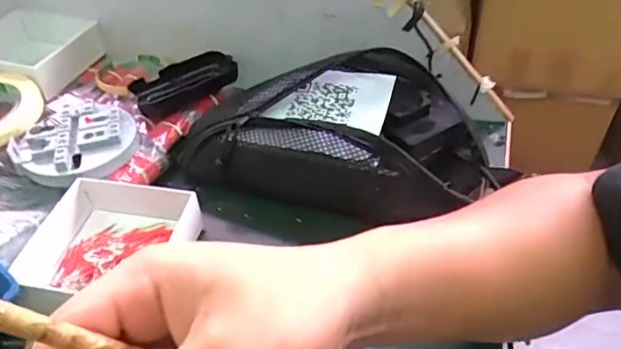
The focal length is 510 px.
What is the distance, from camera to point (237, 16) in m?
0.555

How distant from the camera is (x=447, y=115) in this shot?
1.529 feet

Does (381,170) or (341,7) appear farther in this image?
(341,7)

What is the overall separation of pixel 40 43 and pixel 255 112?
35.2 centimetres

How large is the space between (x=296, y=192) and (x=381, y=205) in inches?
2.94

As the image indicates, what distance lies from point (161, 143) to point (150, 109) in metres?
0.048

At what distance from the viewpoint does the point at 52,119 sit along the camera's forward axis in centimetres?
48.2

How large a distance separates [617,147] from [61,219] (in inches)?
56.38

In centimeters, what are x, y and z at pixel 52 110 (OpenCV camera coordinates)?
(-25.5, -6.3, 50.8)

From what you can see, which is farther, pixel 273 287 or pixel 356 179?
pixel 356 179

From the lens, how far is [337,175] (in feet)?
1.409

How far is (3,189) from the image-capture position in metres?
0.452

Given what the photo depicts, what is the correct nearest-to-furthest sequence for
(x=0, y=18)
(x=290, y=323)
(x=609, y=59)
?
1. (x=290, y=323)
2. (x=0, y=18)
3. (x=609, y=59)

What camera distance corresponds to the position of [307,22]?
20.40 inches

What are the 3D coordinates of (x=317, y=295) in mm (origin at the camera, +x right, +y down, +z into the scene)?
(3, 49, 208)

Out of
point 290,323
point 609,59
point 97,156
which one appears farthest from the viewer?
point 609,59

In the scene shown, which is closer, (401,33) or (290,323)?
(290,323)

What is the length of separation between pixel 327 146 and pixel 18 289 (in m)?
0.248

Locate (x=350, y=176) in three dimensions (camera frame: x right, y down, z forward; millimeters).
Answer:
(34, 1, 426)

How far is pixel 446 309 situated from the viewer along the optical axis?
260 mm

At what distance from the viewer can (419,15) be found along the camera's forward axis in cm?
48.3

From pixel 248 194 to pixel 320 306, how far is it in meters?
0.268

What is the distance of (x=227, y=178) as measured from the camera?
46.1 cm
